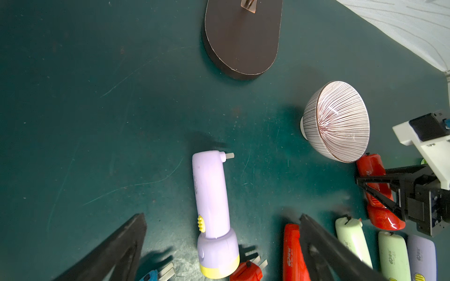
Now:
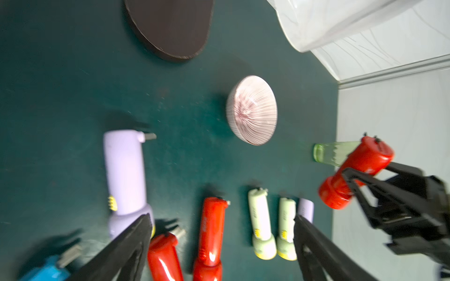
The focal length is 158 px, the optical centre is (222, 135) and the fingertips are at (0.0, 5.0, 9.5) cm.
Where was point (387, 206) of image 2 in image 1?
out of view
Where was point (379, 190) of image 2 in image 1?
out of view
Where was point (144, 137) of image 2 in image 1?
[225, 157]
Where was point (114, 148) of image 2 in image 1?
[202, 168]
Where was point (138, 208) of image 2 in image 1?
[225, 234]
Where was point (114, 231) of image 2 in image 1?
[203, 254]
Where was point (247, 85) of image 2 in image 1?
[326, 92]
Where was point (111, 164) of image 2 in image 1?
[200, 185]
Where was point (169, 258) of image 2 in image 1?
out of view
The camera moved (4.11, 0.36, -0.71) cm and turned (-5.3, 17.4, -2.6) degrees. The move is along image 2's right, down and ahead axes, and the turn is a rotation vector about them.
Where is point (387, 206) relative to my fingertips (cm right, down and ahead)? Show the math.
Match in image 1: out of view, so can't triangulate
Depth by eye ~ 19.5 cm
Right of the camera ~ 20.5 cm
Down from the camera ~ 8.2 cm
Offset = (right, down, depth) - fingertips = (20.5, 8.2, 19.5) - (0.0, 5.0, 9.5) = (20.5, 3.2, 10.0) cm
Is that point where the fingertips would close? no
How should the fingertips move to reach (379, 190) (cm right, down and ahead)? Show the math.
Match in image 1: out of view, so can't triangulate
Depth by eye ~ 18.8 cm
Right of the camera ~ 18.8 cm
Down from the camera ~ 6.2 cm
Offset = (right, down, depth) - fingertips = (18.8, 6.2, 18.8) - (0.0, 5.0, 9.5) = (18.8, 1.2, 9.3) cm
Is that point where the fingertips would close? no
